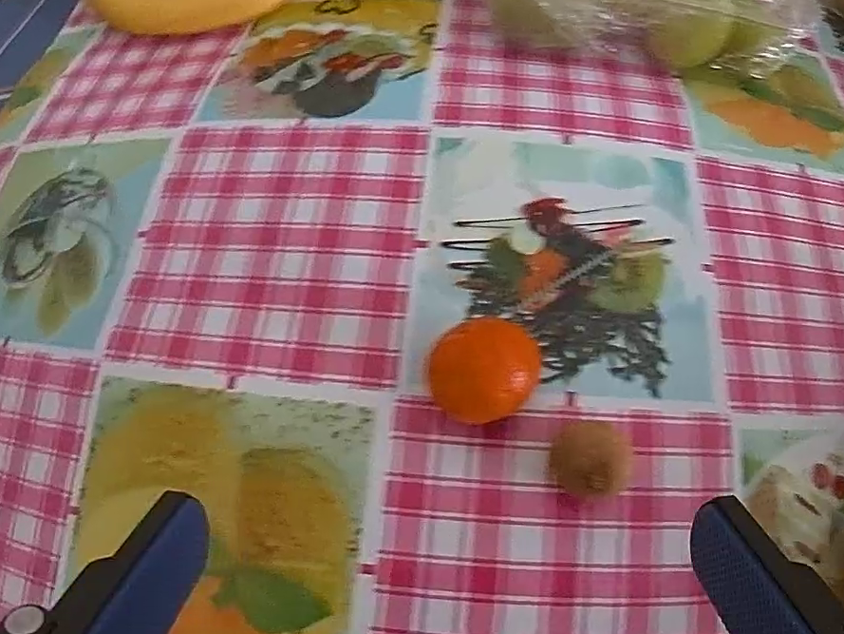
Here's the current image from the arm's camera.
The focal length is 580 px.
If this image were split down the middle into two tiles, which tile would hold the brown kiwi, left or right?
right
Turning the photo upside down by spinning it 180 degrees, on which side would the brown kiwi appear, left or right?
left
